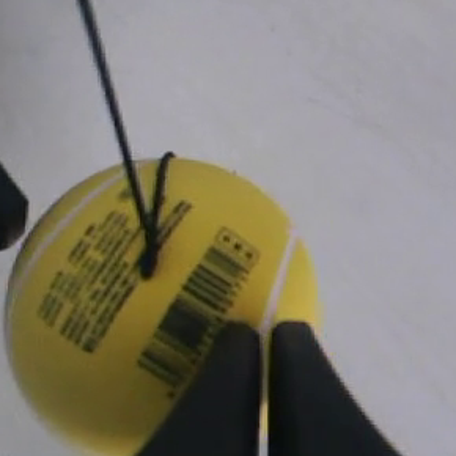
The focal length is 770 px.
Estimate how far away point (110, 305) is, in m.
0.12
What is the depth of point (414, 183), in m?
0.26
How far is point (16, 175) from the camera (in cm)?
26.8
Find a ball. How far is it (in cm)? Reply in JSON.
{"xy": [107, 343], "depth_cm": 11.4}
